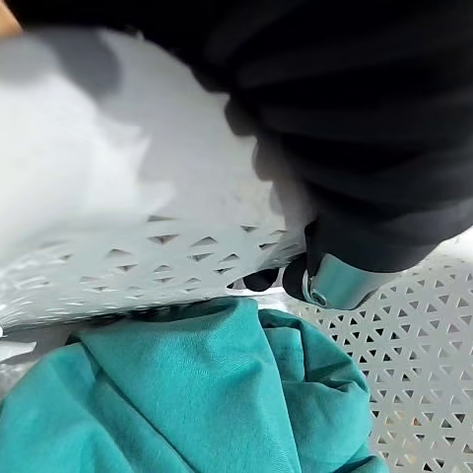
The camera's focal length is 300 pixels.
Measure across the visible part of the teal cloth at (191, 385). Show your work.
Actual size ≈ 14.5 cm
Edges: (17, 385), (366, 385)
Size in the image = 366 − 17 = 349 px
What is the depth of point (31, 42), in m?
0.04
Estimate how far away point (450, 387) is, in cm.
17.0
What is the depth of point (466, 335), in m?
0.17
